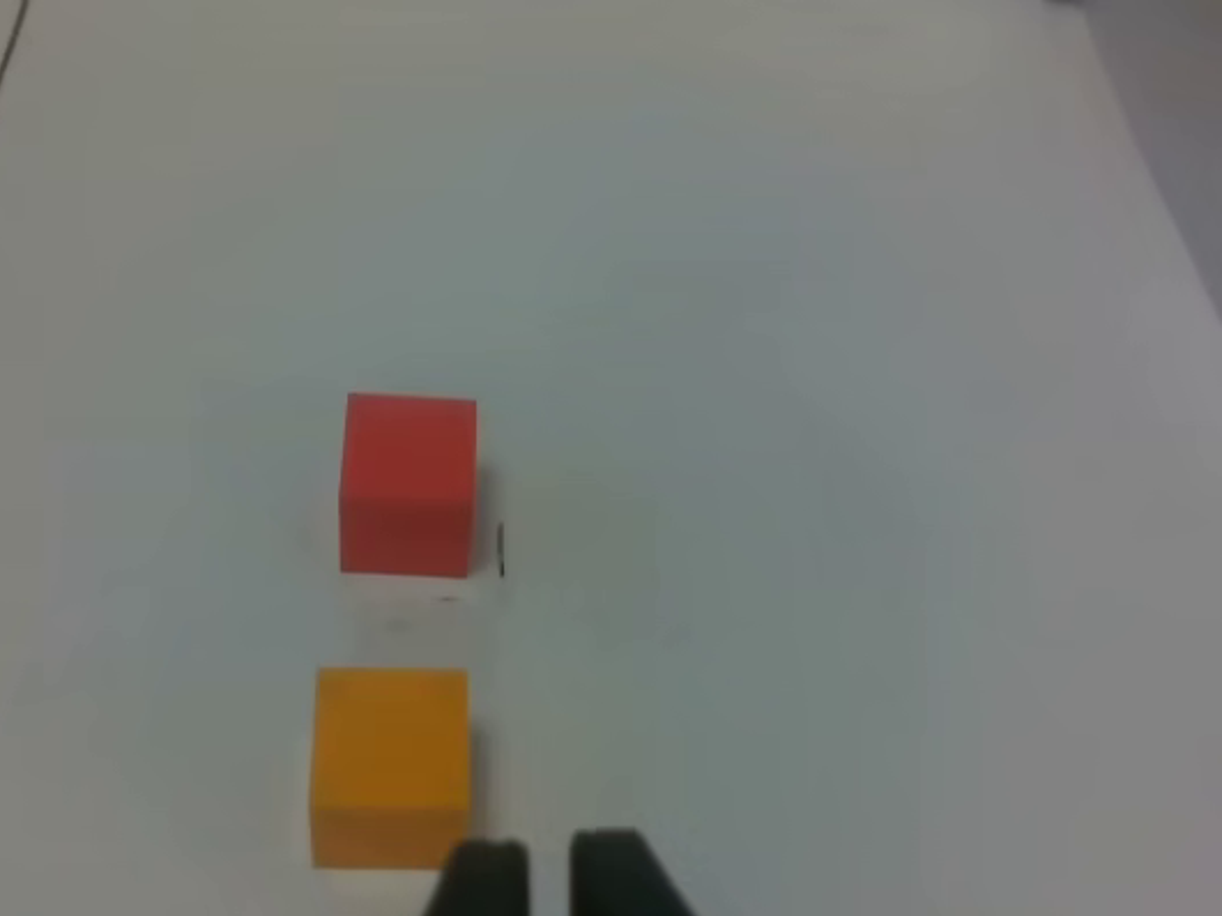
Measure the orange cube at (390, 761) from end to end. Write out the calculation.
Actual size: about 5.2 cm
Opposite edges: (390, 670), (390, 866)
Size in pixels = 866 - 670 = 196 px
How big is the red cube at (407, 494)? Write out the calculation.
Actual size: about 5.5 cm
Opposite edges: (403, 574), (412, 397)
Size in pixels = sqrt((412 - 403)^2 + (574 - 397)^2) = 177 px
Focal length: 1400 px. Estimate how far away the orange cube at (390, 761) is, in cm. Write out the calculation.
Distance from the camera = focal length * actual size / size in pixels = 1400 * 5.2 / 196 = 37.1 cm
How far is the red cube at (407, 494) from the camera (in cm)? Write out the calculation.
Distance from the camera = focal length * actual size / size in pixels = 1400 * 5.5 / 177 = 43.5 cm
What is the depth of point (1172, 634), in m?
0.45
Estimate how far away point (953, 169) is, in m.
0.59
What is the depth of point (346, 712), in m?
0.36
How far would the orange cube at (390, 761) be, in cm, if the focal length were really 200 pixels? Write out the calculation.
Distance from the camera = focal length * actual size / size in pixels = 200 * 5.2 / 196 = 5.3 cm
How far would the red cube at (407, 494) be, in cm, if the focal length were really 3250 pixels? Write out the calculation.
Distance from the camera = focal length * actual size / size in pixels = 3250 * 5.5 / 177 = 101.0 cm
